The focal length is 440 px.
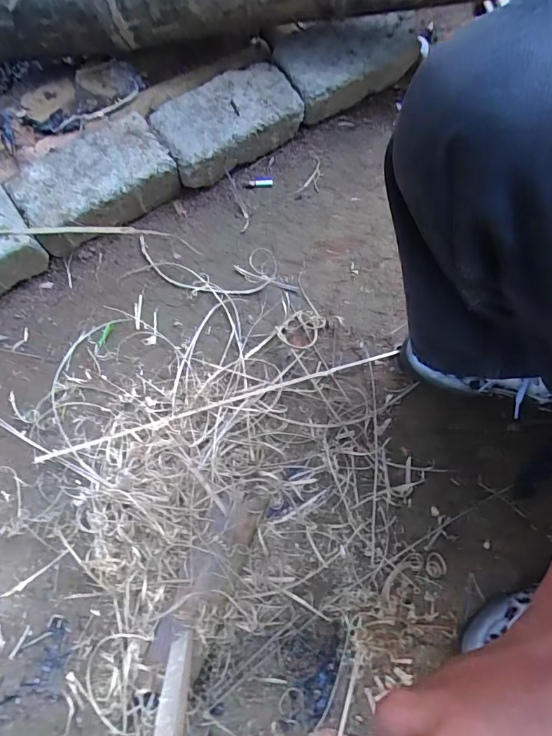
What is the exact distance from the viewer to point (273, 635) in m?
0.507

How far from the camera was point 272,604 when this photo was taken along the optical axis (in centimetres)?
50.6

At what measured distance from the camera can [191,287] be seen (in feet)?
2.034

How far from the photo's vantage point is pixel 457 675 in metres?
0.210

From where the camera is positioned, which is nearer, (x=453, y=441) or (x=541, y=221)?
(x=541, y=221)

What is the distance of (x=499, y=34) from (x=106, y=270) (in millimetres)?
541

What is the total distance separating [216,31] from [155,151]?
0.576 feet

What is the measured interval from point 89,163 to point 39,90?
158mm

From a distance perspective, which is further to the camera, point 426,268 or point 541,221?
point 426,268

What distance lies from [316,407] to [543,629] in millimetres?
372

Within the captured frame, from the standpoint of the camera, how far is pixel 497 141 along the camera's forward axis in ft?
0.697

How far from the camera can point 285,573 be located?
523 mm

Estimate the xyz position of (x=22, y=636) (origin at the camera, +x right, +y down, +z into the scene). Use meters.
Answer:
(-0.291, 0.309, 0.505)

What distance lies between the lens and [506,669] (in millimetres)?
206

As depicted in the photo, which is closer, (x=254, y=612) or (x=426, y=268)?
(x=426, y=268)

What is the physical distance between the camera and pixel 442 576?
52.6 centimetres

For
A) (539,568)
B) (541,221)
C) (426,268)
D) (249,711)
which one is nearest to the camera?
(541,221)

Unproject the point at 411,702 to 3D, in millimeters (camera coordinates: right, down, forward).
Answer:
(61, 152, 199)

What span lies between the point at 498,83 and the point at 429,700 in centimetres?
28.7

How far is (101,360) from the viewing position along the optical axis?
0.588 metres

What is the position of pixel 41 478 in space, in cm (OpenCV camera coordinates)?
(-29.4, 13.8, 55.1)

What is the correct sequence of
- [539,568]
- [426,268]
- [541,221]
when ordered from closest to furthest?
[541,221]
[426,268]
[539,568]

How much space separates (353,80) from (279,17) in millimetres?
132
